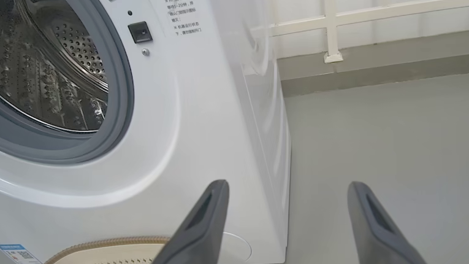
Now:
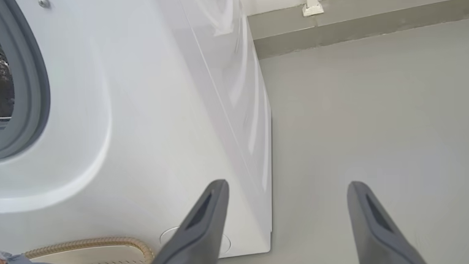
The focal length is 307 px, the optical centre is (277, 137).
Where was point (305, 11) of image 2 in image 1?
[326, 59]
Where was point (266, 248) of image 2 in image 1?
[282, 260]
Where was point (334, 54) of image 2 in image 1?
[351, 97]
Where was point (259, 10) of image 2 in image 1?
[286, 54]
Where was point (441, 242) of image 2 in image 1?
out of view
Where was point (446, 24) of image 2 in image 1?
[455, 77]
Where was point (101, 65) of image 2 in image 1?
[177, 97]
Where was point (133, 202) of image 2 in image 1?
[178, 207]
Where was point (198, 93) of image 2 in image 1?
[244, 122]
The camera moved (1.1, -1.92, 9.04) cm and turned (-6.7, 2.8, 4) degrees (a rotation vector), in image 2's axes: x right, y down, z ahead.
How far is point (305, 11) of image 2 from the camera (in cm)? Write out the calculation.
In image 1: (326, 59)
Lens distortion: small
Corrected for the turn = (326, 59) rotated by (6.7, -2.8, -4) degrees = (305, 17)
Shift in y = 17 - 11 = 6 px, too small to triangulate
Depth ≈ 103.4 cm
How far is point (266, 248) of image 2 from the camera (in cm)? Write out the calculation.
In image 1: (282, 260)
Lens distortion: small
Corrected for the turn = (282, 260) rotated by (6.7, -2.8, -4) degrees = (274, 220)
Shift in y = 220 - 248 = -28 px
Pixels from centre = 220 - 137 = 83 px
Depth = (focal length · move down - pixels from centre · move ahead) / shift = (307 · (-1.92) - 83 · 9.04) / (-28) = (-589.44 - 750.32) / (-28) = -1339.76 / (-28) = 47.8 cm
